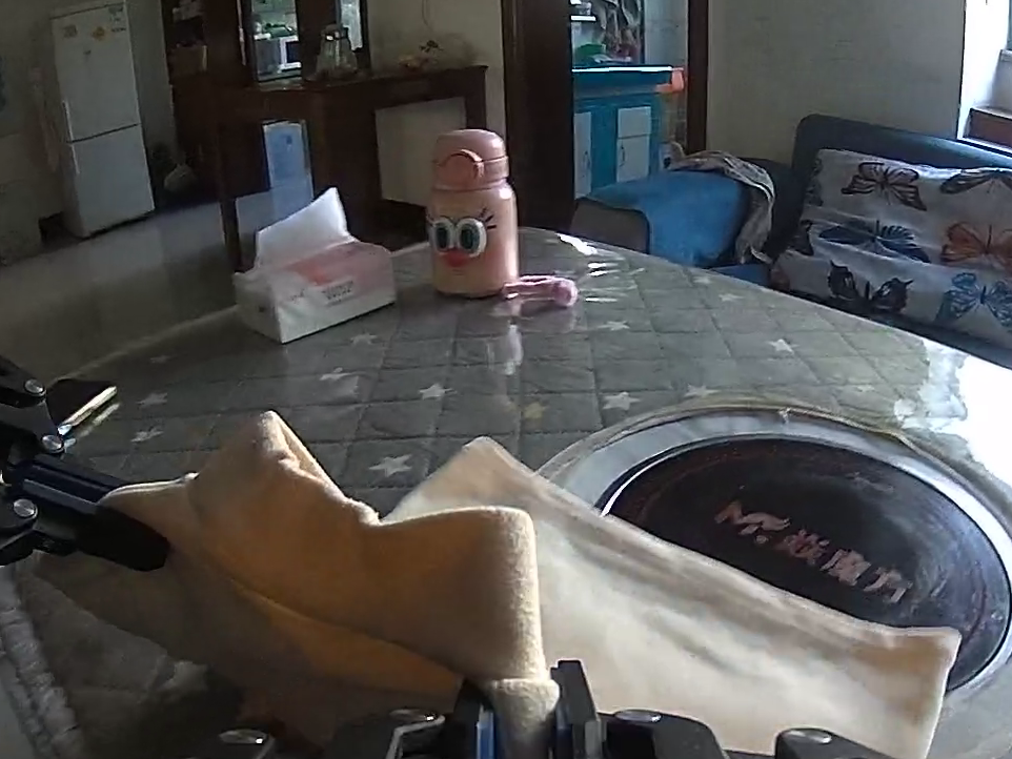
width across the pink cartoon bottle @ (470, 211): 0.080 meters
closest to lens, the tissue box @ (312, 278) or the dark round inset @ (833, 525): the dark round inset
